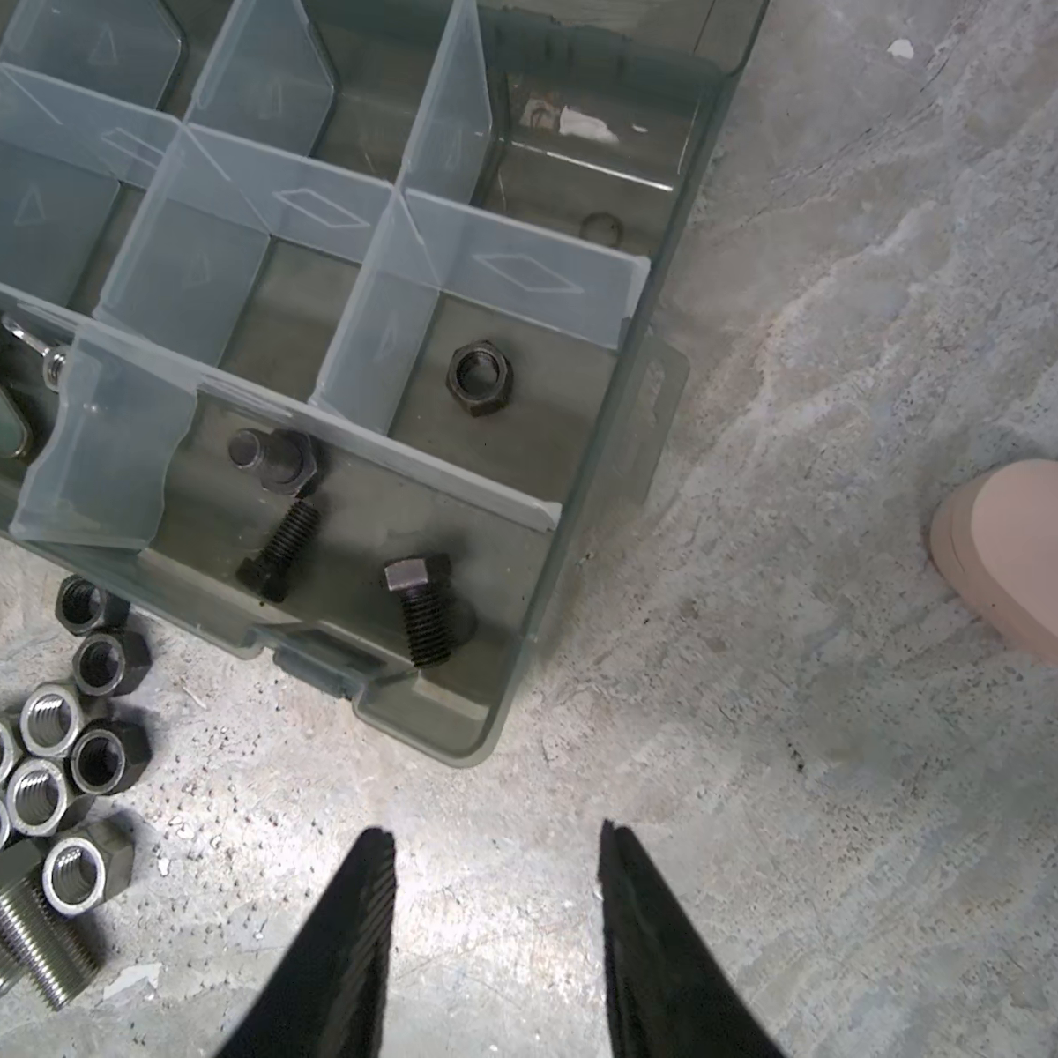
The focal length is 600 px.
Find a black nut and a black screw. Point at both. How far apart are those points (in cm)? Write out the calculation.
Black nut: pixel (89, 611), depth ≈ 21.9 cm
Black screw: pixel (265, 567), depth ≈ 20.1 cm
Offset across the image ≈ 7.4 cm
Depth offset = 21.9 - 20.1 = 1.8 cm
Distance = √(offset across the image² + depth offset²) = √(7.4² + 1.8²) = 7.6 cm
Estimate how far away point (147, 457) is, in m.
0.20
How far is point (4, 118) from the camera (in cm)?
19.6
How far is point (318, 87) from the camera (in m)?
0.23
